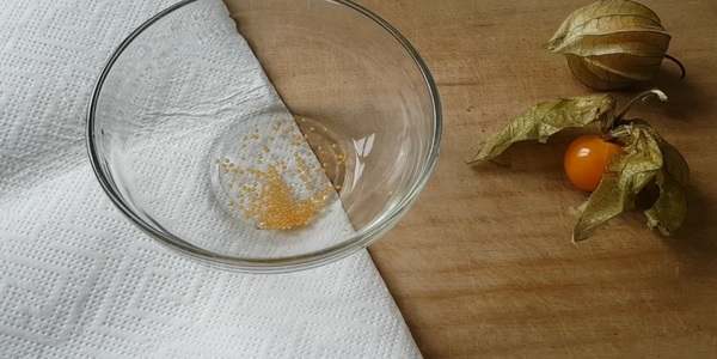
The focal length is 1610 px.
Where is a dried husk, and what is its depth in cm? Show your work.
Position in the image: (547, 122)
Edges: (469, 160), (613, 98)
Apparent span = sqrt((613 - 469)^2 + (160 - 98)^2) = 157 px
Actual span ≈ 4.1 cm
Distance from the camera = focal length * actual span / apparent span = 1610 * 4.1 / 157 = 42.0 cm
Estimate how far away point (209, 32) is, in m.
0.430
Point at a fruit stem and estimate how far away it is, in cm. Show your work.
Position in the image: (642, 98)
Edges: (611, 126), (661, 91)
Apparent span = sqrt((661 - 611)^2 + (126 - 91)^2) = 61 px
Actual span ≈ 1.6 cm
Distance from the camera = focal length * actual span / apparent span = 1610 * 1.6 / 61 = 42.2 cm
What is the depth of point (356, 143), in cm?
42.7
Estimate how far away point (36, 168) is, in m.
0.414
